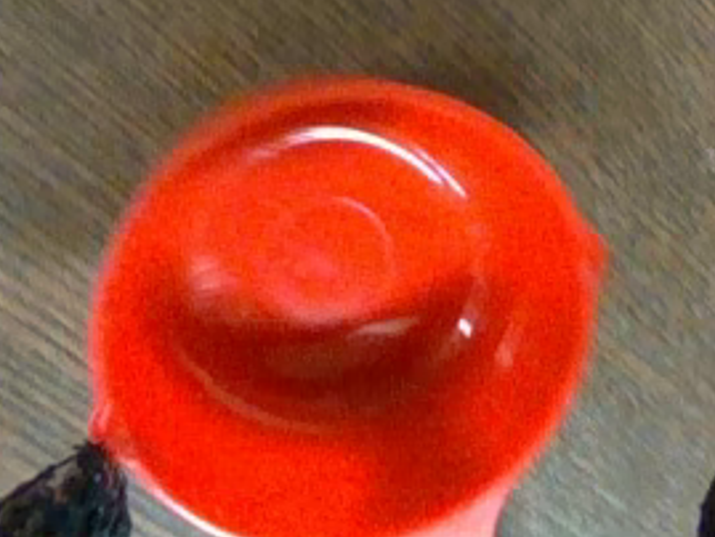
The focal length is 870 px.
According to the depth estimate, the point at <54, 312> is 12.7 centimeters from the camera.
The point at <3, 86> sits 12.1 centimeters from the camera.
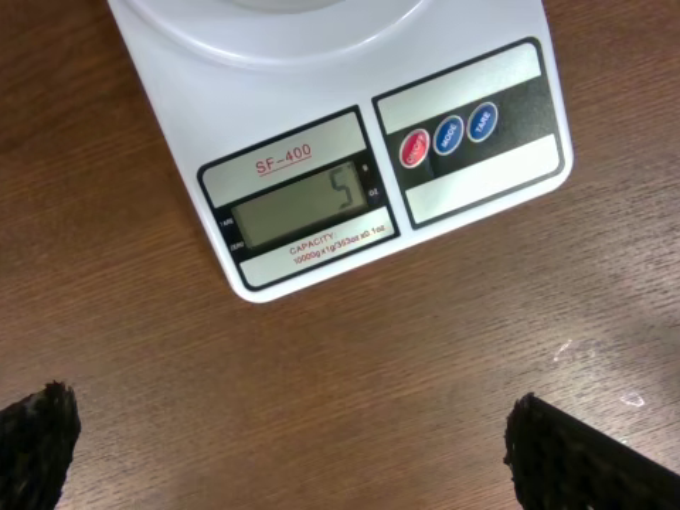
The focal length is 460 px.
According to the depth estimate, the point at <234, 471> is 21.8 centimeters from the camera.
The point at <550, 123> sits 19.2 centimeters from the camera.
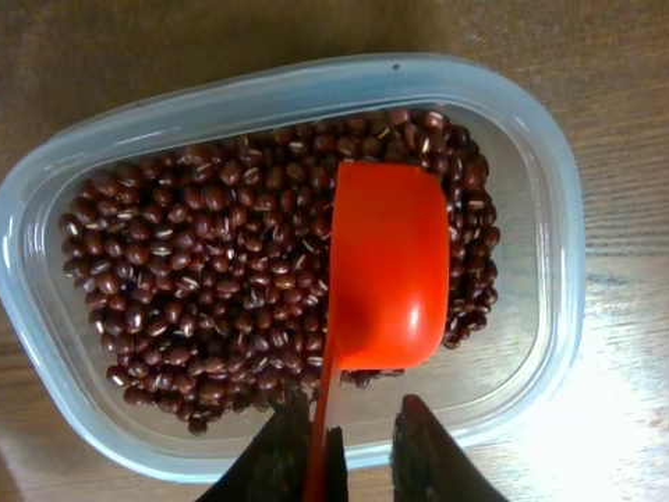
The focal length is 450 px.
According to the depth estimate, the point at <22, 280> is 12.8 centimeters from the camera.
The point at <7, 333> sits 22.6 centimeters from the camera.
